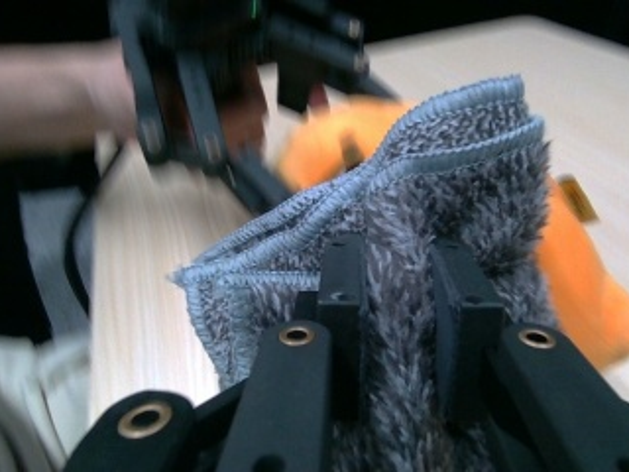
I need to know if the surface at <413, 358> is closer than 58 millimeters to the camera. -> no
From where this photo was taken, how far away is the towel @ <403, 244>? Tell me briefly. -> About 91 millimeters from the camera.
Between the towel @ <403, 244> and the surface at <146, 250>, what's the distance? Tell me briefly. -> roughly 245 millimeters
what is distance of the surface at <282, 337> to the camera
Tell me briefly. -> 69 millimeters, roughly.
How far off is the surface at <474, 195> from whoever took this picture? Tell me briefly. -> I'd estimate 93 millimeters.
